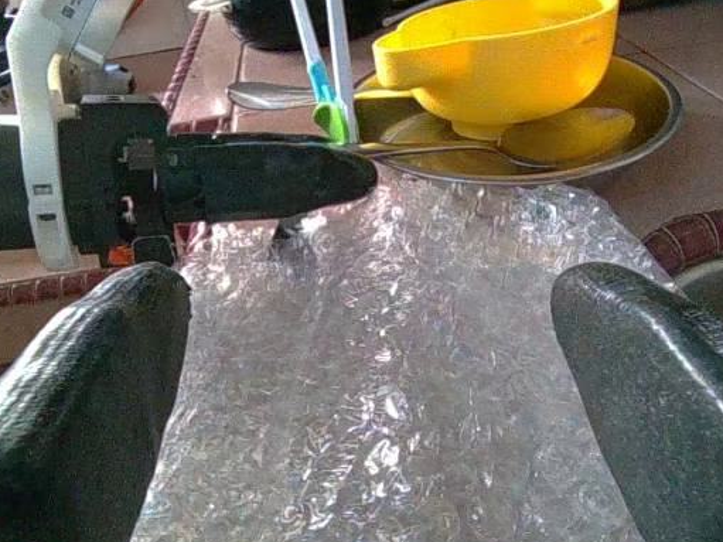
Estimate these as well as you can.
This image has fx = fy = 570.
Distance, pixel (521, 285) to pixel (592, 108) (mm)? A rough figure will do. 157
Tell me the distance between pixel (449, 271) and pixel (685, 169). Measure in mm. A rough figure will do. 164
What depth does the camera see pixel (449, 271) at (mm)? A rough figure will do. 185
